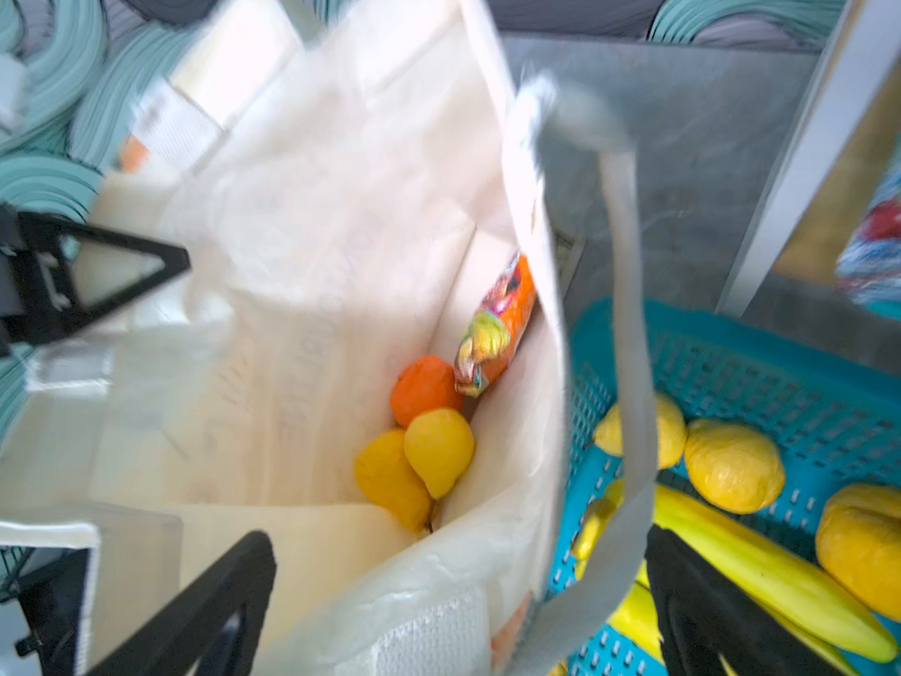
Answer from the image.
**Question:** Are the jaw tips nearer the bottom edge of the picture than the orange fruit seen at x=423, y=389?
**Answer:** yes

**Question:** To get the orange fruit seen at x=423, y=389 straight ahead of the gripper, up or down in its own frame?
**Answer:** down

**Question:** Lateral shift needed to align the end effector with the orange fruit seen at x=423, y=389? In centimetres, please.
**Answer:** left 2.3 cm

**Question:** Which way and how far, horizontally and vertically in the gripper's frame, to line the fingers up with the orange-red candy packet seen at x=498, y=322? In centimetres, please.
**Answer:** right 3.6 cm, down 4.0 cm

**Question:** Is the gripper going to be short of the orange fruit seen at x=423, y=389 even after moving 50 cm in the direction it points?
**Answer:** no

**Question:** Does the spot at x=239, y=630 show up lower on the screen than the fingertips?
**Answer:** yes

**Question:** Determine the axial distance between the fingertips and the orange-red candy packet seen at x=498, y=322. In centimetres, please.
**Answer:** approximately 19.9 cm

